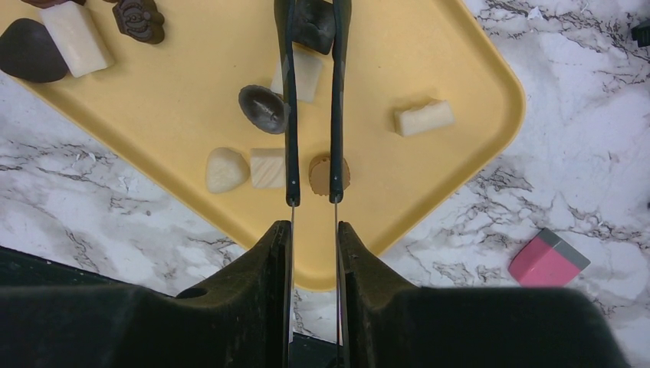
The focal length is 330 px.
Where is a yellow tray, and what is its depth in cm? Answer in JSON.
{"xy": [154, 105], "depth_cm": 22.0}
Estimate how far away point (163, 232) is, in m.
0.26
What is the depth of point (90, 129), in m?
0.21
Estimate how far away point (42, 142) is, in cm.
22.5
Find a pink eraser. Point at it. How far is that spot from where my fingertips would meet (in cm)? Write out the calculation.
Where the fingertips would meet: at (315, 228), depth ~ 14.9 cm
Pink eraser: at (549, 262), depth ~ 27.1 cm
Forward = object depth - fingertip depth = 27.1 - 14.9 = 12.2 cm
Right of the fingertips ~ 18.8 cm
Down from the fingertips ~ 4.4 cm
Total distance = sqrt(forward**2 + right**2 + down**2) = sqrt(12.2**2 + 18.8**2 + 4.4**2) = 22.8 cm
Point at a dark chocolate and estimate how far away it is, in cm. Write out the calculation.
Position in the image: (32, 61)
Edge pixels: (34, 21), (34, 82)
Apparent size = 82 - 21 = 61 px
Physical size ~ 3.3 cm
Distance from the camera = focal length * physical size / apparent size = 330 * 3.3 / 61 = 17.9 cm
